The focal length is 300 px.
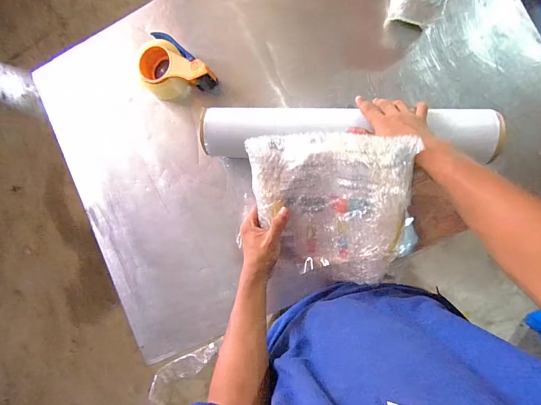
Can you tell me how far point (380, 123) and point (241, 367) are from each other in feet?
1.36

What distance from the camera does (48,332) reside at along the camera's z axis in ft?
5.52

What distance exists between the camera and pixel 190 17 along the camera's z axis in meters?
0.69

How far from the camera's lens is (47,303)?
169.7 cm

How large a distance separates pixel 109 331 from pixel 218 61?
1.69 metres

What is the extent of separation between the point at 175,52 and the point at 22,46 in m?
1.48

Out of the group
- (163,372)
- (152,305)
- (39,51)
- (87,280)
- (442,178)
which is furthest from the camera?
(87,280)

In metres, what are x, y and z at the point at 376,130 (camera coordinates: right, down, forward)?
(0.170, -0.115, 0.485)

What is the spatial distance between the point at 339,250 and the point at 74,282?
5.867 ft

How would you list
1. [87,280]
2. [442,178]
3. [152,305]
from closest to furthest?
[442,178] → [152,305] → [87,280]

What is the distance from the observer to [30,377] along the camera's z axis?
5.346ft

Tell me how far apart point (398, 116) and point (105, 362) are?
199.2cm

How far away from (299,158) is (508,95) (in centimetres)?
44.2

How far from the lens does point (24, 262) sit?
5.605ft

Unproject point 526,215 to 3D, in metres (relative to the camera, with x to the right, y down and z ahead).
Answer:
(0.272, 0.014, 0.323)

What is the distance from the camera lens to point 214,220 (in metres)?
0.67

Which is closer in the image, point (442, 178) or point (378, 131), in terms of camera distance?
point (442, 178)

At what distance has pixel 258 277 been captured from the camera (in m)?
0.48

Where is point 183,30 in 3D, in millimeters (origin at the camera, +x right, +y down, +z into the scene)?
(-200, -395, 695)

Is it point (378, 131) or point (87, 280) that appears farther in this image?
point (87, 280)

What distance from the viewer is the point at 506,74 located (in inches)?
22.61

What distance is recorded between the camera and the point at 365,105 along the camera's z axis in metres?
0.52

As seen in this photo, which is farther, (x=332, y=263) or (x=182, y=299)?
(x=182, y=299)
